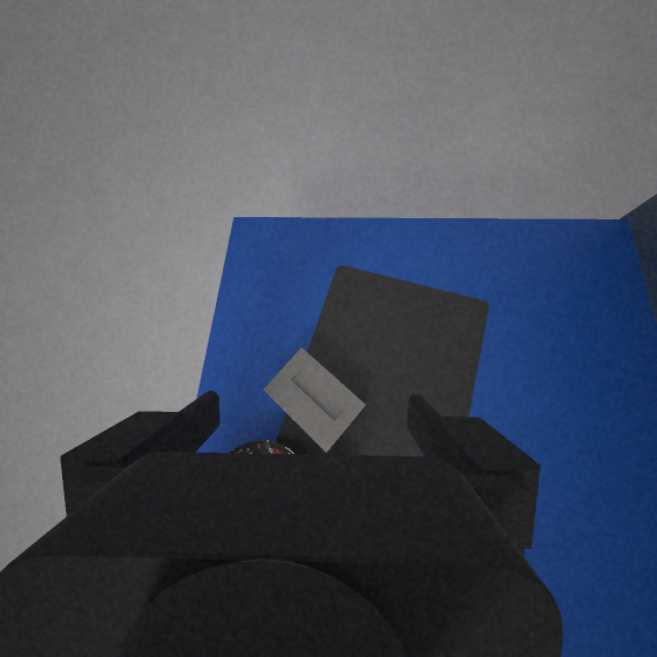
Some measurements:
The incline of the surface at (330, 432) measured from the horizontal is 0°.
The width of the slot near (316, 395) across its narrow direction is 2 cm.
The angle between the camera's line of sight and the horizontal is 74°.
